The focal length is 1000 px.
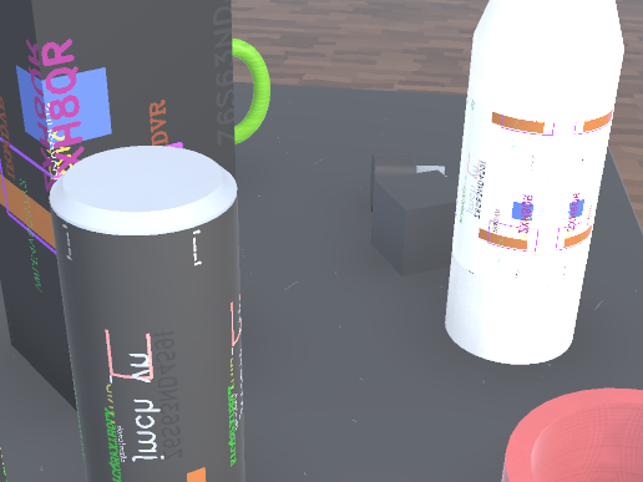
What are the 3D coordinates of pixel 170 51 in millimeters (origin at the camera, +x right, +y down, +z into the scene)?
(-54, -67, 362)

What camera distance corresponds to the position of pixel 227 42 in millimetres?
377

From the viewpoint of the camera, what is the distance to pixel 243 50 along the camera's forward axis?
577mm

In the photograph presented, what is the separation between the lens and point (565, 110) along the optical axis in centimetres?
38.6

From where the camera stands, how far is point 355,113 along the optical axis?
0.70m

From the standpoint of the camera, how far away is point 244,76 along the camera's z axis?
102.51 inches

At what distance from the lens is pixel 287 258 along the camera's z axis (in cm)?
52.3

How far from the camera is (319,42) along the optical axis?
2.87 metres

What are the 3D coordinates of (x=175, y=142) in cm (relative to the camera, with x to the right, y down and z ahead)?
(-5.5, -3.7, 37.9)

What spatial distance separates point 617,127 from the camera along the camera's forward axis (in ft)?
7.75

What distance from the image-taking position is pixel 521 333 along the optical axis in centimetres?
43.5
